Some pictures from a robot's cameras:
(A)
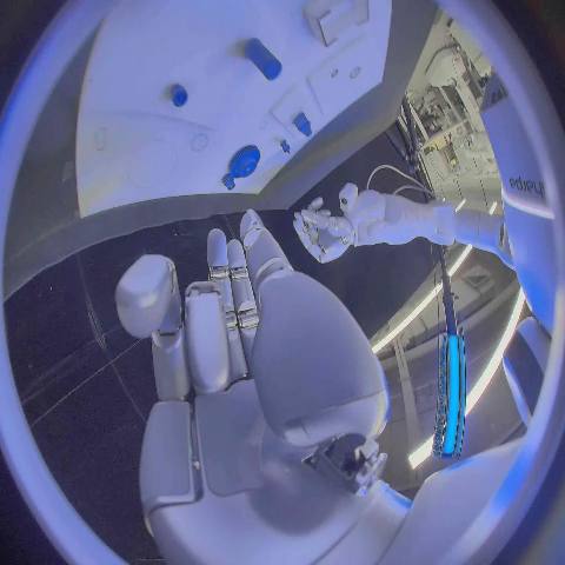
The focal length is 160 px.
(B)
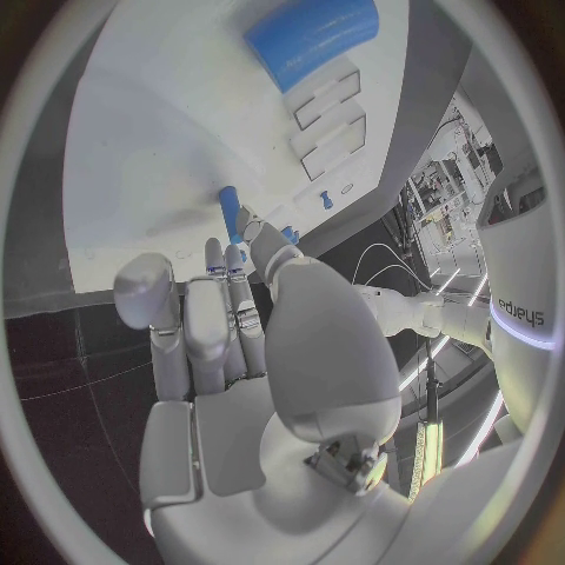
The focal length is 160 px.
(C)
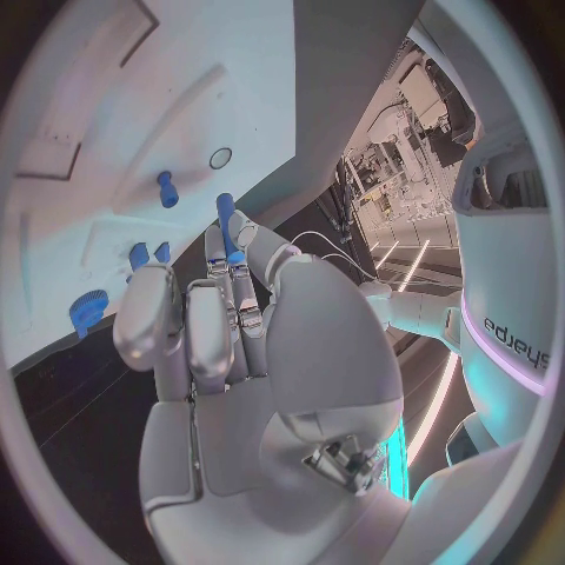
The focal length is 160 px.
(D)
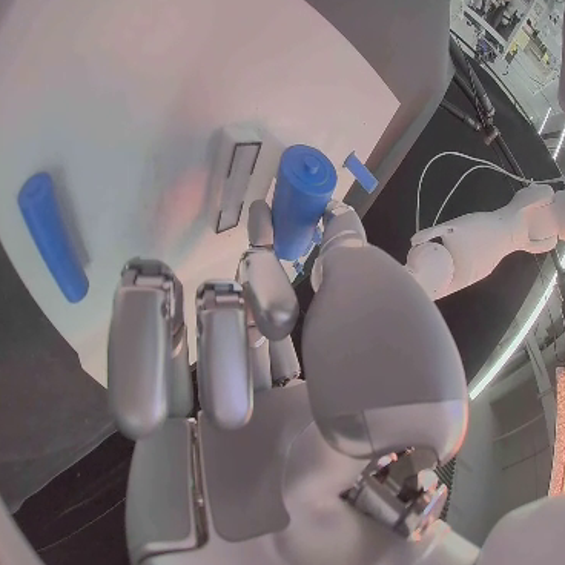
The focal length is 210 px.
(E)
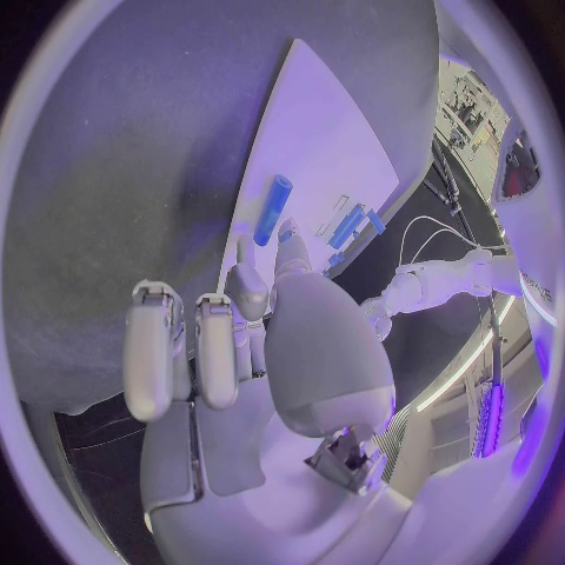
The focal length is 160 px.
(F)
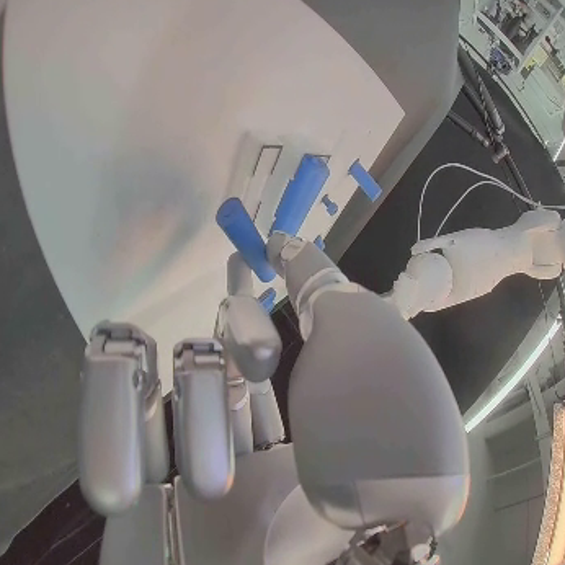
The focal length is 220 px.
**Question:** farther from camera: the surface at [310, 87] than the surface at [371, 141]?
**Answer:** no

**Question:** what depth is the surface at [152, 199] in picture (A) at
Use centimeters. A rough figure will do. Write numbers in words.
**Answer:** eighteen centimetres

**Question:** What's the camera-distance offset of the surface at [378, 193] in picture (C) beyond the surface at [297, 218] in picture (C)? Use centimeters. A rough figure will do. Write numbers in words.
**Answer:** one hundred eighty-three centimetres

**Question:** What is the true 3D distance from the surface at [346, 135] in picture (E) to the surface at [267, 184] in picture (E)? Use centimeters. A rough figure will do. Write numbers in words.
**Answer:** eight centimetres

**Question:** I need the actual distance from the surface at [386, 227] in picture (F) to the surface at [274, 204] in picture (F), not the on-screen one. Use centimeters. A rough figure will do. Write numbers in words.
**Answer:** seventy centimetres

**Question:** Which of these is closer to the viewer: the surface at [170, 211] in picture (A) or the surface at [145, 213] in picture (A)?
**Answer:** the surface at [145, 213] in picture (A)

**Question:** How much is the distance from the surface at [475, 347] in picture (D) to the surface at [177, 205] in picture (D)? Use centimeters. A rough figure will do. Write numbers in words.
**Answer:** one hundred twenty-five centimetres

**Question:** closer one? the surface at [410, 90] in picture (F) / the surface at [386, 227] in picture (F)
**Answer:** the surface at [410, 90] in picture (F)

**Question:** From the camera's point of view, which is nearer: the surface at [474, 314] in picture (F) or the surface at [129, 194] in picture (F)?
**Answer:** the surface at [129, 194] in picture (F)

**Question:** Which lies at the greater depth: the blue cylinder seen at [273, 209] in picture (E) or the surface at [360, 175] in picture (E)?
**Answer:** the surface at [360, 175] in picture (E)

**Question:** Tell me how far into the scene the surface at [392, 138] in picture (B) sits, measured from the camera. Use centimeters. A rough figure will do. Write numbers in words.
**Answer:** fifteen centimetres

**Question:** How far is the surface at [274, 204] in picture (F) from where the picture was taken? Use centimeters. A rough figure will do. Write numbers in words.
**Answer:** seventeen centimetres

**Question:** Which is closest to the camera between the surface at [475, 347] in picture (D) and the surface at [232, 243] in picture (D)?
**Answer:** the surface at [232, 243] in picture (D)

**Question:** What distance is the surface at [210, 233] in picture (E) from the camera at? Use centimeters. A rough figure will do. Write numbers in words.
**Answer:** twelve centimetres

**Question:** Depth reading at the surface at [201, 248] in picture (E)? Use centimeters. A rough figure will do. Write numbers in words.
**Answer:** twelve centimetres

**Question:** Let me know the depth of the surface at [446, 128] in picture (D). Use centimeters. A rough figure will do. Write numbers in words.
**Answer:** forty-five centimetres

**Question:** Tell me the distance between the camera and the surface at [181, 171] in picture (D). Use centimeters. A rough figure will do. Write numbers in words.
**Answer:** nine centimetres

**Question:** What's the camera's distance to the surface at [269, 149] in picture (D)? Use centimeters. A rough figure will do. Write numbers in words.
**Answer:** thirteen centimetres

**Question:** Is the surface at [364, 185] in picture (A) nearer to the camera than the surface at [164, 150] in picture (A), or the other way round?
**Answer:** the surface at [164, 150] in picture (A)

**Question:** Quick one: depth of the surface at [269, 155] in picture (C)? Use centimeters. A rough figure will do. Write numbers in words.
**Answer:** seventeen centimetres

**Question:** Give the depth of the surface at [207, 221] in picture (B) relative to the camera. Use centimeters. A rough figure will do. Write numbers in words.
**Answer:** sixteen centimetres

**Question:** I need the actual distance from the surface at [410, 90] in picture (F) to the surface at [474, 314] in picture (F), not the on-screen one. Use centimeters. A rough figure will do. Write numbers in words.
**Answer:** ninety centimetres

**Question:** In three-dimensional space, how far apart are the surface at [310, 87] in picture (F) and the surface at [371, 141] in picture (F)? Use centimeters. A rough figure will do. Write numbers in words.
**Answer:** seventeen centimetres

